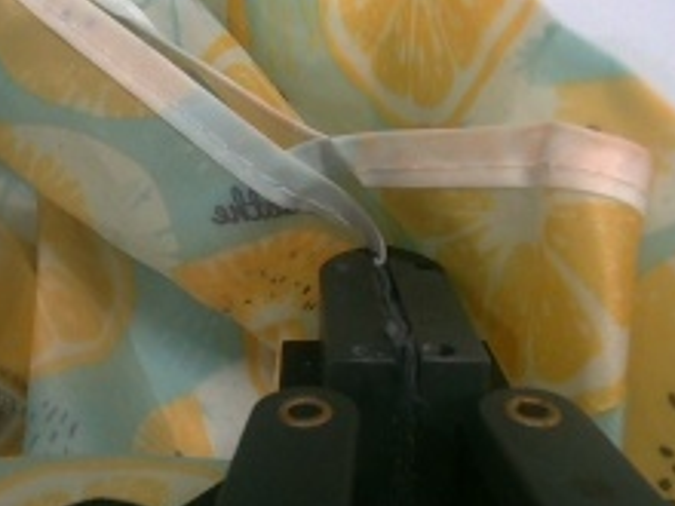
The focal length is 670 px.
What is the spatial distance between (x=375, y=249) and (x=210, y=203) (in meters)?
0.028

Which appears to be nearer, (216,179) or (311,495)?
(311,495)

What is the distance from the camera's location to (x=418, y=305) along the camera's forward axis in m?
0.090

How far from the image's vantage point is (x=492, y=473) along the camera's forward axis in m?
0.066

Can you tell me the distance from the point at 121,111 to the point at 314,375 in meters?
0.051

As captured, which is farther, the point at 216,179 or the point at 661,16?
the point at 661,16

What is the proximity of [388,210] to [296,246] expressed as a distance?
0.016 m

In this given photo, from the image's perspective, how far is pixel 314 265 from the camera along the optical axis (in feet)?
0.361

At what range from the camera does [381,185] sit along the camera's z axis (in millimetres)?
102

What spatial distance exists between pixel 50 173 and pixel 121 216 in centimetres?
1.4

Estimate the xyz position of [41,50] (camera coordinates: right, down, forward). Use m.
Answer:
(-0.042, -0.029, 0.094)

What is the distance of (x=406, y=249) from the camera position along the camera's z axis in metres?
0.108

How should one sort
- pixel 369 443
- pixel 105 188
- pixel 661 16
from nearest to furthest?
pixel 369 443 < pixel 105 188 < pixel 661 16

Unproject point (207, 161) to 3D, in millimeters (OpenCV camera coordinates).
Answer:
(-19, -13, 98)

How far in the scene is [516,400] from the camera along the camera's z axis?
0.243 feet

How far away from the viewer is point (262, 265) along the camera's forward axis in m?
0.107

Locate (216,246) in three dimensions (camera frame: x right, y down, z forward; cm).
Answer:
(-1.9, -0.1, 10.3)

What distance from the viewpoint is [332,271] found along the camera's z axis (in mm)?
102

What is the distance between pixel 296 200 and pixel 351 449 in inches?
1.83

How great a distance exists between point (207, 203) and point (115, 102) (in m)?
0.021

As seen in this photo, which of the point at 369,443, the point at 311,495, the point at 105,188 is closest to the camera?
the point at 311,495

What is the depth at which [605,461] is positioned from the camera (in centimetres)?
6.3
